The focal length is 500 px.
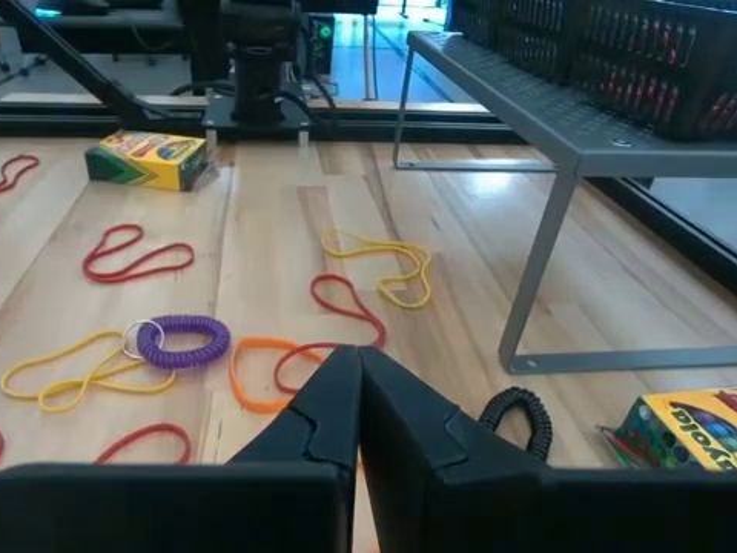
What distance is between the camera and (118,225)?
0.395 meters

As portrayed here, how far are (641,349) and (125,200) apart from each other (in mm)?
423

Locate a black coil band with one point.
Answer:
(516, 413)

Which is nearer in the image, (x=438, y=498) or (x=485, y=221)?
(x=438, y=498)

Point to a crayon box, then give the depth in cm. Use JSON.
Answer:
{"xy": [728, 423], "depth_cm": 25.3}

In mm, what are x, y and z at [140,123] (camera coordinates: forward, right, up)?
(557, -267, 179)

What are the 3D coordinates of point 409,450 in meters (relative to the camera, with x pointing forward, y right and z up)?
(0.067, 0.005, -0.023)

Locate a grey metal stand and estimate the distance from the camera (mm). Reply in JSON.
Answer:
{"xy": [551, 146], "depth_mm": 249}

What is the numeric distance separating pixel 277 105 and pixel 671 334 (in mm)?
454

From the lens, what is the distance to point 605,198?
0.538 m

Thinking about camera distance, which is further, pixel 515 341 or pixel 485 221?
pixel 485 221

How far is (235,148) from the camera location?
560mm

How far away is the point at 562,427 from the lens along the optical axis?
0.895 ft

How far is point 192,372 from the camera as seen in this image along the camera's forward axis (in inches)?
10.73

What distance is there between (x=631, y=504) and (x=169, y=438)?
23.8cm

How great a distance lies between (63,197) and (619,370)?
46.1 cm

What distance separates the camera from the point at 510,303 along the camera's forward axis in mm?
364

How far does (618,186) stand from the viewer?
1.748ft

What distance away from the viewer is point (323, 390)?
0.263 ft

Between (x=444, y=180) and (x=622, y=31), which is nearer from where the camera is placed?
(x=622, y=31)
